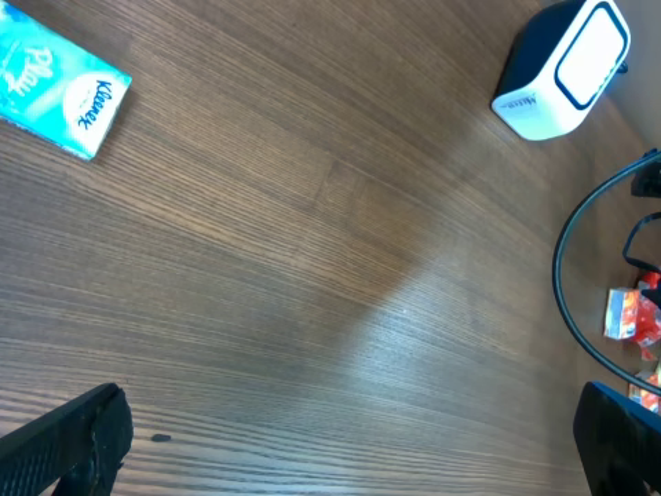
The sideways correction needed to align the end effector with the teal tissue pack @ (11, 66) is 17.0 centimetres to the left.
Only counting the approach direction, the teal tissue pack @ (11, 66) is forward of the fingertip plane by 16.6 centimetres.
Seen from the hand camera, aiming at the teal tissue pack @ (11, 66) calls for a shift up.
